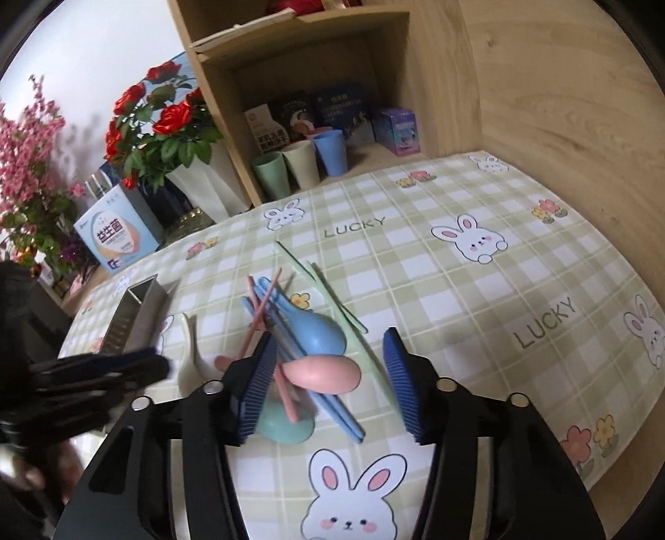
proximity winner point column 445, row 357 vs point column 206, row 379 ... point column 445, row 357
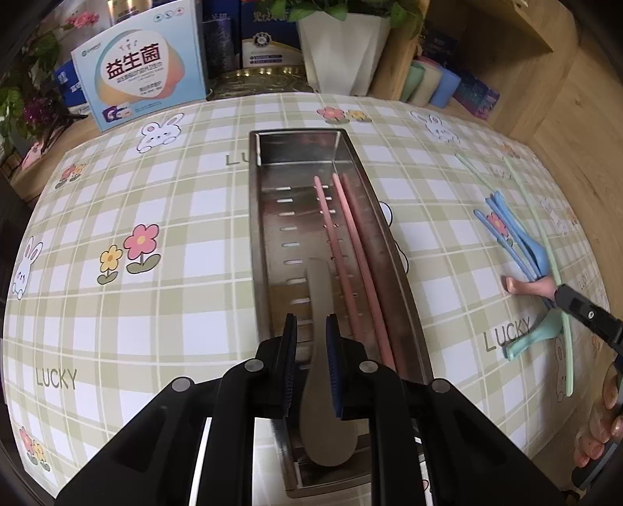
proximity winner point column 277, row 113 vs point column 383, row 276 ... point column 383, row 276
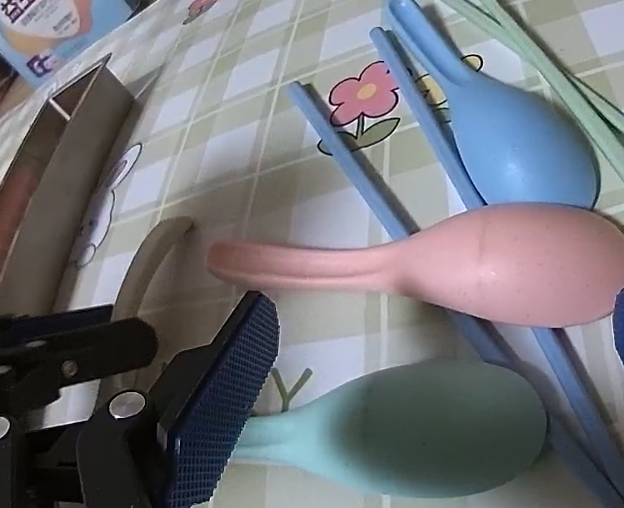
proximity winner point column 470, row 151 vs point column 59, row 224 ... point column 470, row 151
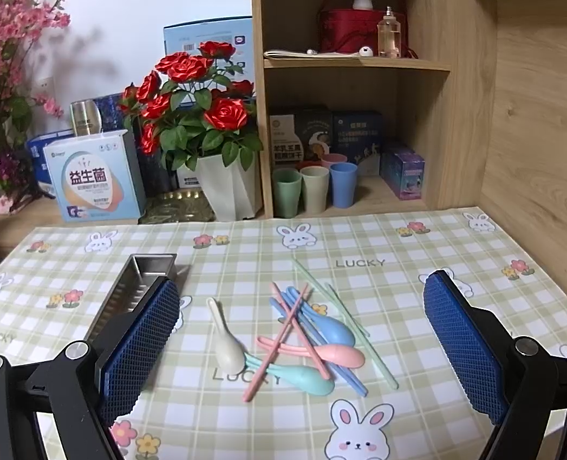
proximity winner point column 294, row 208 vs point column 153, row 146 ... point column 153, row 146
